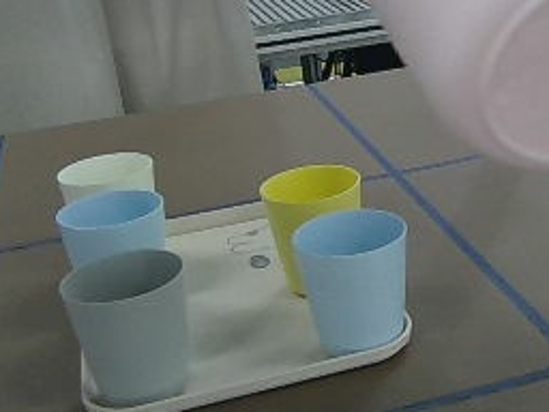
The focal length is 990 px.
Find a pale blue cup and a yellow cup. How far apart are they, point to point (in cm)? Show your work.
Pale blue cup: pixel (348, 249), depth ≈ 69.1 cm
Yellow cup: pixel (301, 192), depth ≈ 78.0 cm
Offset across the image ≈ 5.8 cm
Depth offset = 78.0 - 69.1 = 8.9 cm
Straight-line distance = √(offset across the image² + depth offset²) = √(5.8² + 8.9²) = 10.6 cm
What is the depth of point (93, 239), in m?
0.713
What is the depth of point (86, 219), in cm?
75.5
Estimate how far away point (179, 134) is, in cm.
119.8
